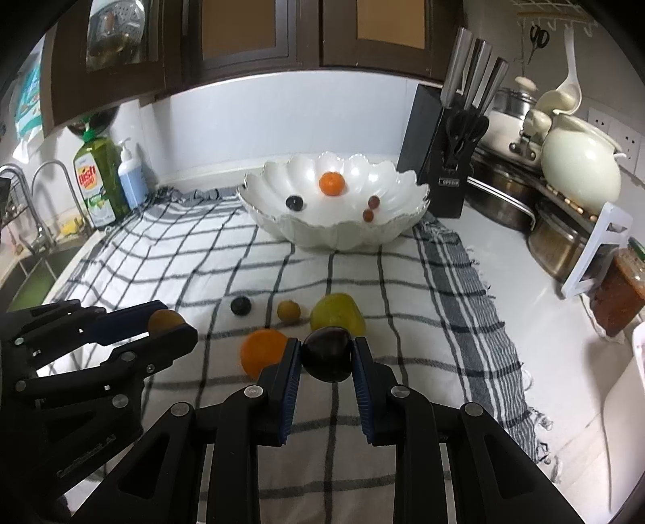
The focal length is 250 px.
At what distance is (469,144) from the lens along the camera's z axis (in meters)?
0.302

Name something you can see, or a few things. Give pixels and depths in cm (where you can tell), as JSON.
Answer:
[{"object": "small yellow fruit", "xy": [289, 310], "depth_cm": 23.3}, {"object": "yellow-green fruit", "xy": [337, 314], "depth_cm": 19.8}, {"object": "sink", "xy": [36, 270]}, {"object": "white scalloped bowl", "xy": [386, 234], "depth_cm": 27.9}, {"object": "tangerine", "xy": [332, 184], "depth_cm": 41.5}, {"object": "dark plum", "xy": [327, 353], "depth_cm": 11.3}]

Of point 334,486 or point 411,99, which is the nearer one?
point 334,486

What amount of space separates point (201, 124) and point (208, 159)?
0.086 m

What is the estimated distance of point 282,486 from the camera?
127mm

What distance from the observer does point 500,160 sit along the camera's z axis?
0.337m

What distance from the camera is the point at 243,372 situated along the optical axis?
0.198 metres

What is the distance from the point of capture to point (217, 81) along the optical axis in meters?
0.392

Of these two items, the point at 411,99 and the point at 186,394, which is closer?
the point at 186,394

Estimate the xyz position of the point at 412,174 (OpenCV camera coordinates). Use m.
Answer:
(0.145, -0.172, 0.375)

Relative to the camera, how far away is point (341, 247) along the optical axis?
0.961ft

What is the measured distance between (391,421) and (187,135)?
595 mm

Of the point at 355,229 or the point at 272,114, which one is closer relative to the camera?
the point at 355,229

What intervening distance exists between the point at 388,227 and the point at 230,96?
423mm

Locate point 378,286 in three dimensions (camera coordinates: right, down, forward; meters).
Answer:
(0.059, 0.010, 0.277)

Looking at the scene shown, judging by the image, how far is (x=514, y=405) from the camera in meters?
0.157

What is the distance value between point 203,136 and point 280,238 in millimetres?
329

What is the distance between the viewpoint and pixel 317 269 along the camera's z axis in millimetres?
298
